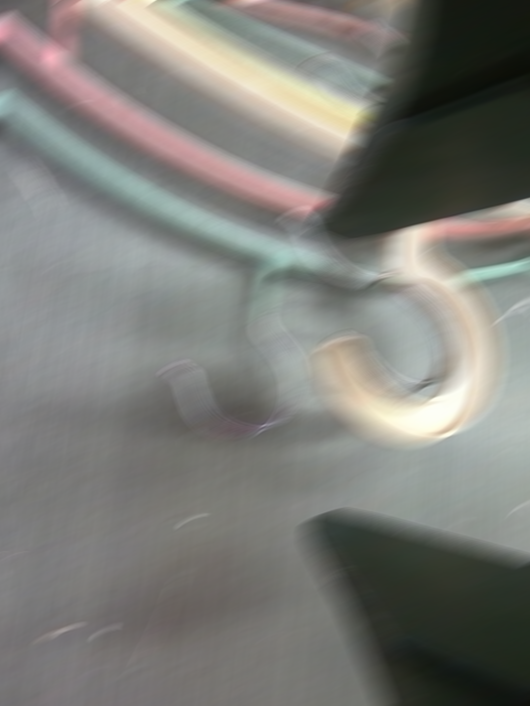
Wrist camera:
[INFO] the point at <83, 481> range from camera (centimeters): 20
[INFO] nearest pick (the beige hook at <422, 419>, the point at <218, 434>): beige hook at <422, 419>
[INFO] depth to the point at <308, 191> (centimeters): 24
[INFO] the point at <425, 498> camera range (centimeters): 24
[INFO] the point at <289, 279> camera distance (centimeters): 23
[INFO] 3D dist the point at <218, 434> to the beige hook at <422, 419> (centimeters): 9
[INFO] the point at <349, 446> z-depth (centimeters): 23
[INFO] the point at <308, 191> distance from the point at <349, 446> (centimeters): 13
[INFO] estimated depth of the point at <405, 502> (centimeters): 23
